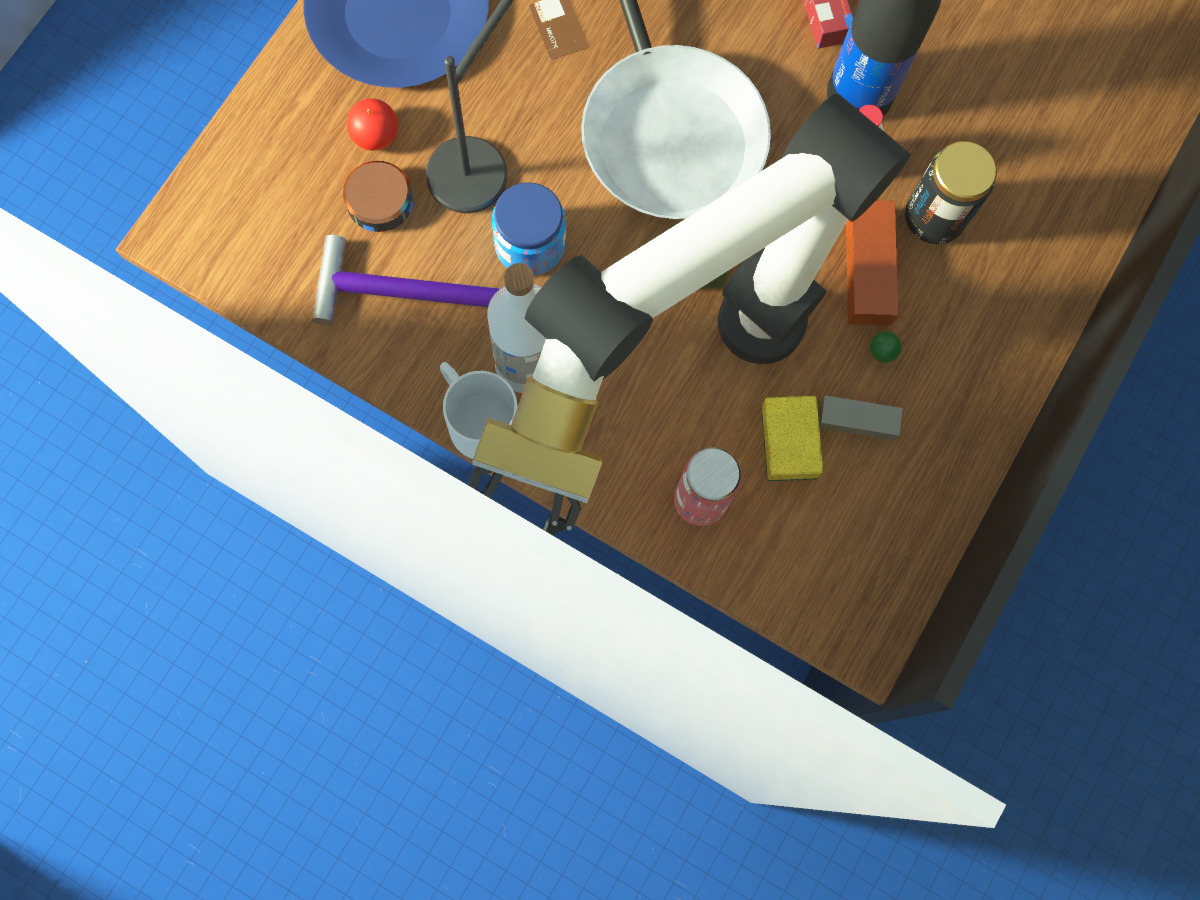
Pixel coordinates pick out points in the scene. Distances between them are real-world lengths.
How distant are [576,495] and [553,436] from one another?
0.243ft

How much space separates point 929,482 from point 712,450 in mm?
323

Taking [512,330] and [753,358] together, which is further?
[753,358]

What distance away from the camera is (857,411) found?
65.74 inches

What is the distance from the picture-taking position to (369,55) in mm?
1785

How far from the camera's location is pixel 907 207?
1.742m

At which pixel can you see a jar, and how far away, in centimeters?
(950, 192), 161.6 centimeters

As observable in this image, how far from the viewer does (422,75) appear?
176.7cm

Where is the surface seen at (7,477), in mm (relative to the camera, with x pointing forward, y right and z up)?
(2460, -1066, -49)

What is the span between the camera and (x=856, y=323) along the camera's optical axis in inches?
67.67

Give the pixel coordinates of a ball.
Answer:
(885, 347)

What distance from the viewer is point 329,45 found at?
1.775 m

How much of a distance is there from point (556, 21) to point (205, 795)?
1415 mm

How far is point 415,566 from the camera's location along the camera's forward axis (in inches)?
70.89

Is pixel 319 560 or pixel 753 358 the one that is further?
pixel 319 560

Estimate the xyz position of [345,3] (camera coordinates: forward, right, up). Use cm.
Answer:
(180.4, -33.6, 58.9)

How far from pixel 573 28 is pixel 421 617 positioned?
1.089 m

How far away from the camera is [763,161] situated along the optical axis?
1723 millimetres

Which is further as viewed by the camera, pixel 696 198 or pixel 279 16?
pixel 279 16
